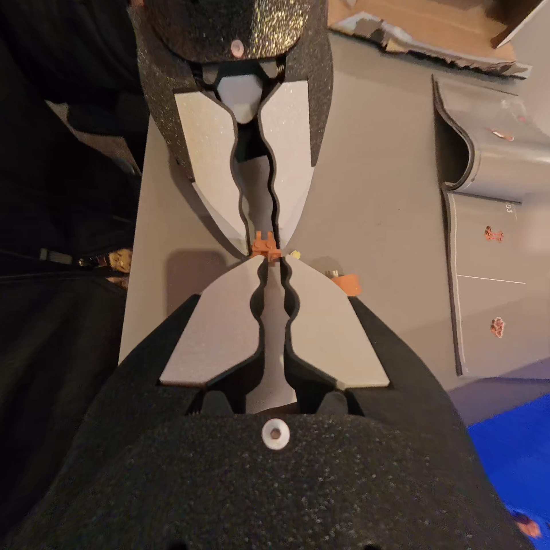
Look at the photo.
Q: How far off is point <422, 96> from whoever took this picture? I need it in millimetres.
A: Around 272 mm.
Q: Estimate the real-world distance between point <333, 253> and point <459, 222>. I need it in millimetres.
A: Around 142 mm.
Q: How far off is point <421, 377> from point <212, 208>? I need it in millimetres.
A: Around 127 mm.
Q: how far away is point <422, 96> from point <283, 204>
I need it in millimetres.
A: Around 271 mm.
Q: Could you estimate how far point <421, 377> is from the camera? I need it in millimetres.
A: Around 66 mm.
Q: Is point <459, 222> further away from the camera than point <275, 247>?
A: Yes.
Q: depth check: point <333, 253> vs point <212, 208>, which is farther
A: Point <333, 253>.
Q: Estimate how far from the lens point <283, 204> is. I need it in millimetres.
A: Around 141 mm.
